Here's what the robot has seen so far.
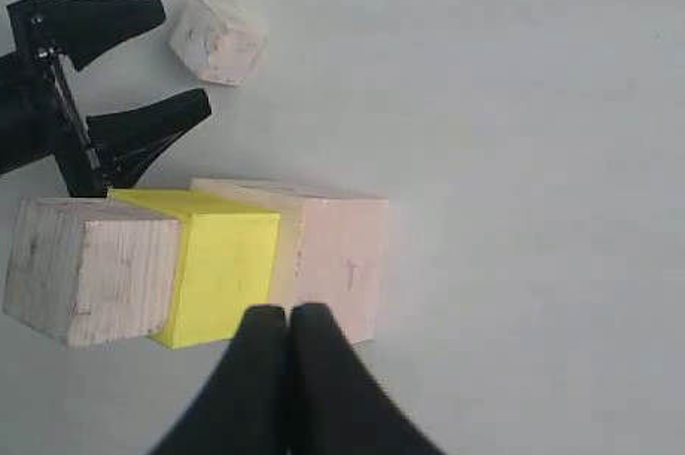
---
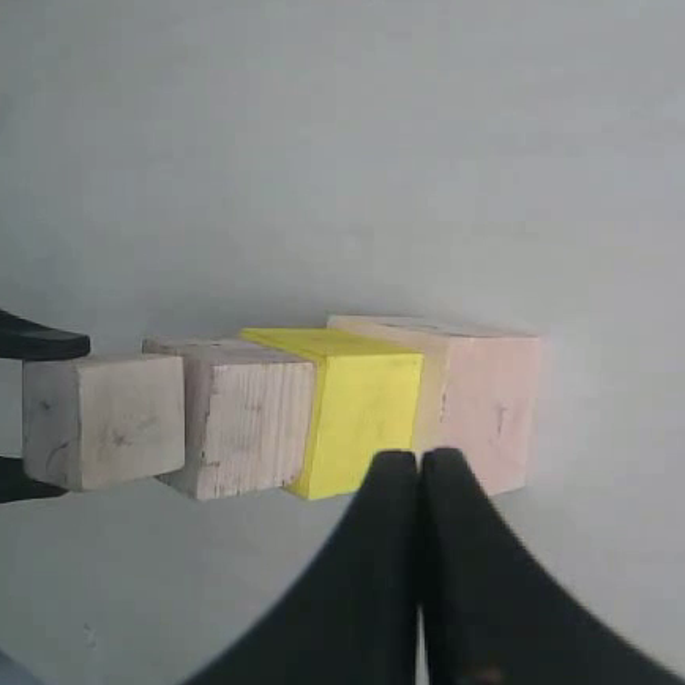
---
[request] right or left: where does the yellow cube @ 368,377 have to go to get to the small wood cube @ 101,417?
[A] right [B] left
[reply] B
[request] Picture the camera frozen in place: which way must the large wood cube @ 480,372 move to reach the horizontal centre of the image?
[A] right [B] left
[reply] B
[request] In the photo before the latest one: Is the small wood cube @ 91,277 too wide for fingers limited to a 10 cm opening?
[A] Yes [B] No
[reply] B
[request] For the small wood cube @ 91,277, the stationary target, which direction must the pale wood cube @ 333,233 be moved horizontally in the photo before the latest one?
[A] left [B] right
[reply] A
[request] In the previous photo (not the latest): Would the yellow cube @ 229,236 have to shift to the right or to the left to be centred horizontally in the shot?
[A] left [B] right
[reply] B
